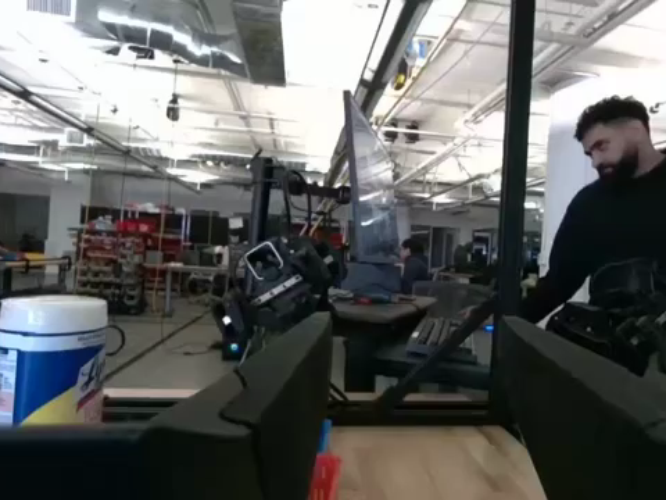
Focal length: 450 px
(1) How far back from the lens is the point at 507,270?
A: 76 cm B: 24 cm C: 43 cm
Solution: A
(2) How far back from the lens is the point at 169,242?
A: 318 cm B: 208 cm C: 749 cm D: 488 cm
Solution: D
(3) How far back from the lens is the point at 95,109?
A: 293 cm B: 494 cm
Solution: B
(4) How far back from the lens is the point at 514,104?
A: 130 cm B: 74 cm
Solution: B
